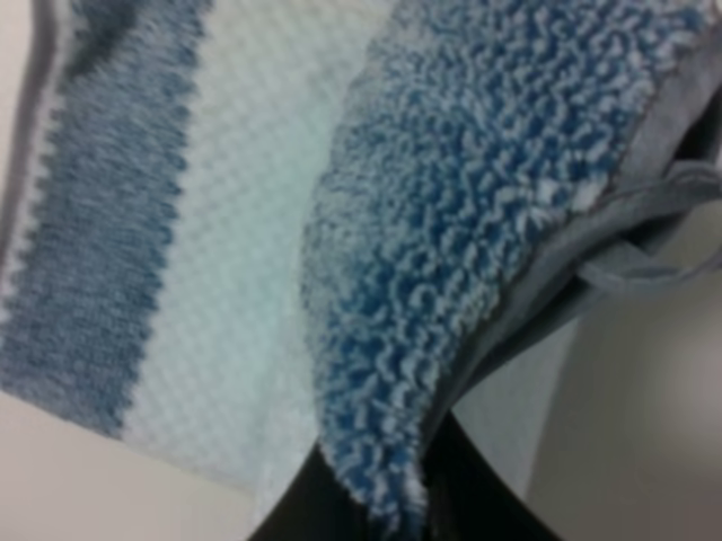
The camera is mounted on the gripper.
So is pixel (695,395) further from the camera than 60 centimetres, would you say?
No.

